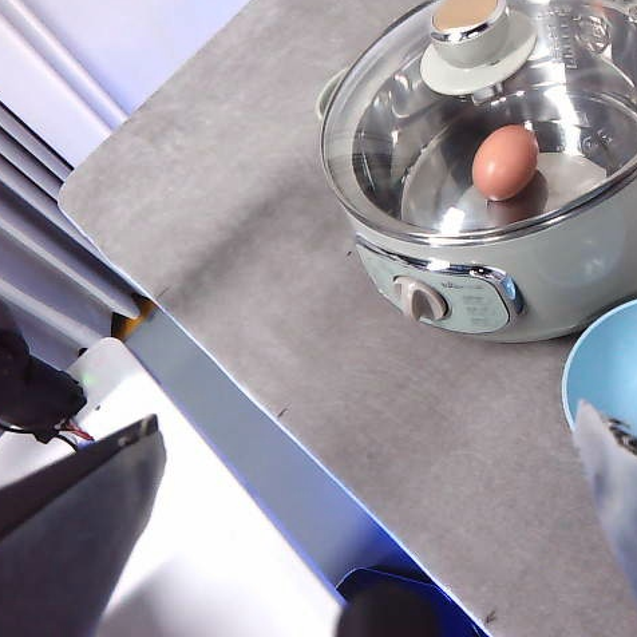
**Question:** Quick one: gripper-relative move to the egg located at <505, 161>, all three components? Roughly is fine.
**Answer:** Right: 9 cm, up: 2 cm, forward: 31 cm

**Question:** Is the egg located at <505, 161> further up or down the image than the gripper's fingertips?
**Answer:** Up

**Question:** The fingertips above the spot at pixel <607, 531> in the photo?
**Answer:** Yes

